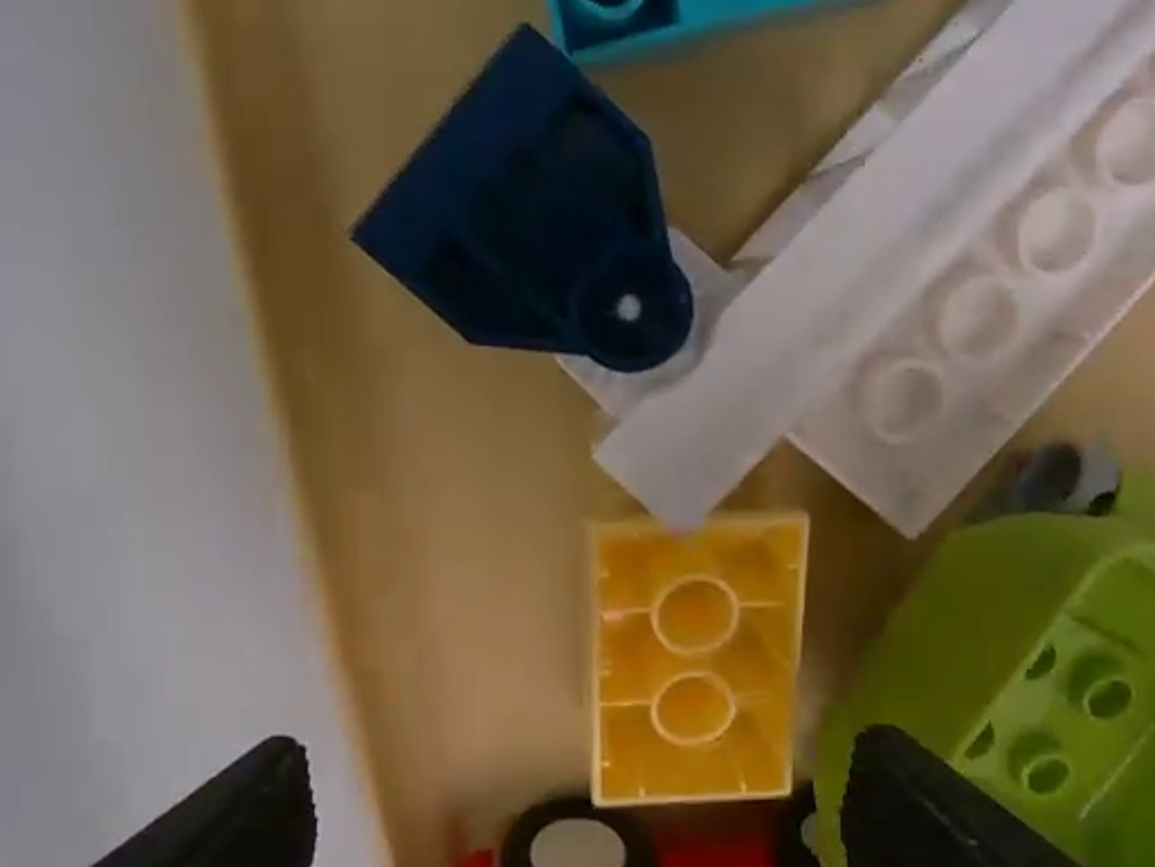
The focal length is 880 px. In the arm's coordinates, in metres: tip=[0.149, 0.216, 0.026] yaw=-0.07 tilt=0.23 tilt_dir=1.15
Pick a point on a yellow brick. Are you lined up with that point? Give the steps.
Yellow brick: at (695, 659)
Going straight down, the gripper lands at: (553, 574)
Gap right in the picture ≈ 0.022 m
Gap up in the picture ≈ -0.008 m
Picture right, in the arm's axes = (cos(yaw), sin(yaw)) = (cos(-0.07), sin(-0.07)) = (0.998, -0.070)
Picture up, in the arm's axes = (-sin(yaw), cos(yaw)) = (0.070, 0.998)
Move = gap right * picture right + gap up * picture up = 0.022 * (0.998, -0.070) + (-0.008) * (0.070, 0.998) = (0.021, -0.010) m
New position = tip + move = (0.149, 0.216) + (0.021, -0.010) = (0.170, 0.206) m
Distance to move = sqrt(0.021^2 + (-0.010)^2) = 0.023 m
Lined up (within 0.02 m)? 0.023 >= 0.02, so no
